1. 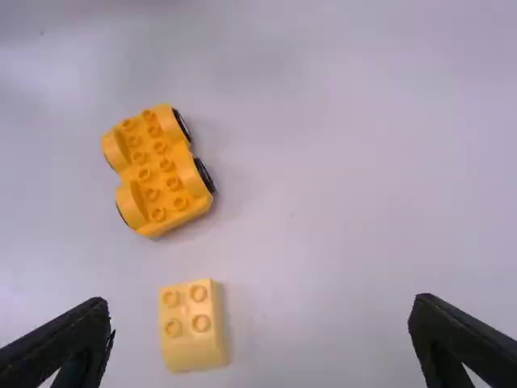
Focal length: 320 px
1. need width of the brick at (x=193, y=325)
36 mm
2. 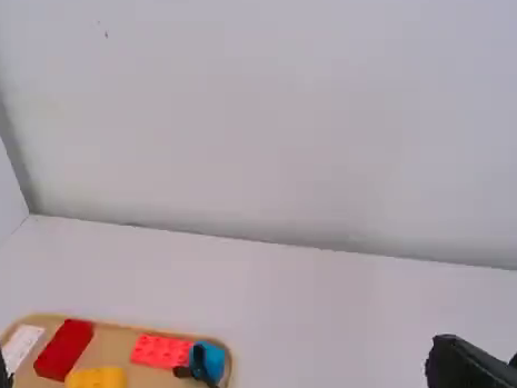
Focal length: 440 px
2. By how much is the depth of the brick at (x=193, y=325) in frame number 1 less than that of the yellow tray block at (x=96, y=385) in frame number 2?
252 mm
